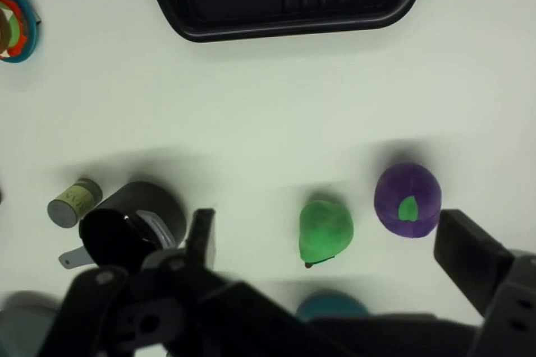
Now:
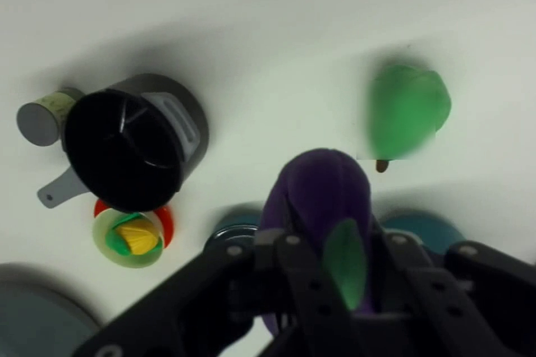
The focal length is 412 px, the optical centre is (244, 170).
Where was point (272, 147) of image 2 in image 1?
[233, 237]
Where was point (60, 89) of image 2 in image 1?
[80, 181]
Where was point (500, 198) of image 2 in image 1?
[396, 291]
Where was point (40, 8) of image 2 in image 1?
[68, 125]
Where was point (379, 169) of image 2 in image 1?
[307, 266]
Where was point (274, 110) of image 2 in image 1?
[235, 213]
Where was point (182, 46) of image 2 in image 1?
[170, 164]
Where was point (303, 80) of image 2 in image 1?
[256, 197]
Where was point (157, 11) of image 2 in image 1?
[153, 139]
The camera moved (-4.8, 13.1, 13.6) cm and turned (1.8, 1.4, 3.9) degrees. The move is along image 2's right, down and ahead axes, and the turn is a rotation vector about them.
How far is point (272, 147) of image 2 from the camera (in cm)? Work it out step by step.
In image 1: (233, 237)
Lens distortion: small
With the camera's turn undone = (233, 237) rotated by (-1.8, -1.4, -3.9) degrees = (228, 251)
Disparity in y = 251 - 147 = 104 px
Pixels from centre = 251 - 170 = 81 px
Depth = (focal length × move down - pixels from centre × move ahead) / disparity = (412 × 13.1 - 81 × 13.6) / 104 = (5397.2 - 1101.6) / 104 = 4295.6 / 104 = 41.3 cm
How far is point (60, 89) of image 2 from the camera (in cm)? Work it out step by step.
In image 1: (80, 181)
Lens distortion: small
With the camera's turn undone = (80, 181) rotated by (-1.8, -1.4, -3.9) degrees = (70, 206)
Disparity in y = 206 - 89 = 117 px
Pixels from centre = 206 - 170 = 36 px
Depth = (focal length × move down - pixels from centre × move ahead) / disparity = (412 × 13.1 - 36 × 13.6) / 117 = (5397.2 - 489.6) / 117 = 4907.6 / 117 = 41.9 cm
